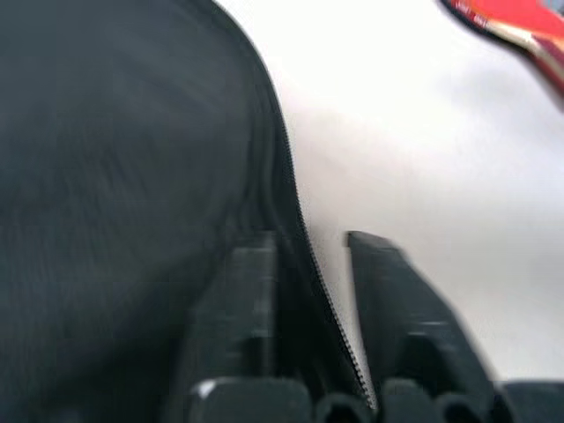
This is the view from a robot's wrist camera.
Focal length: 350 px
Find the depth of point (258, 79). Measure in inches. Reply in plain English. The estimated depth of point (258, 79) from the camera is 5.6 inches.
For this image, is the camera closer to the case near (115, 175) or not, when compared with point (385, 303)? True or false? False.
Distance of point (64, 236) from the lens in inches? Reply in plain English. Point (64, 236) appears at a camera distance of 3.6 inches.
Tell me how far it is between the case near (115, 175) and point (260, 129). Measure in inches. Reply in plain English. Going straight from the case near (115, 175) to point (260, 129) covers 2.0 inches.
